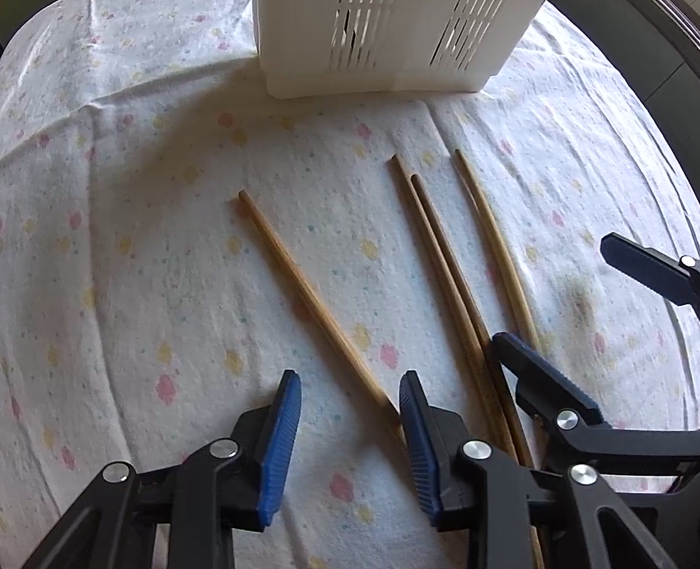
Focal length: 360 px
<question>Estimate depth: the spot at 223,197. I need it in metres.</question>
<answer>0.145 m</answer>
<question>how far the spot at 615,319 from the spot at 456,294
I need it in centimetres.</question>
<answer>10.6 cm</answer>
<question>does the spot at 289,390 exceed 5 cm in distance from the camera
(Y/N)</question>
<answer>Y</answer>
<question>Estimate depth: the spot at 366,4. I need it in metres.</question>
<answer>0.117 m</answer>
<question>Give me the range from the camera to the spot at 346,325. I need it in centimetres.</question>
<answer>13.8 cm</answer>
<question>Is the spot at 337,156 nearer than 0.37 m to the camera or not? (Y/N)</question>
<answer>Y</answer>
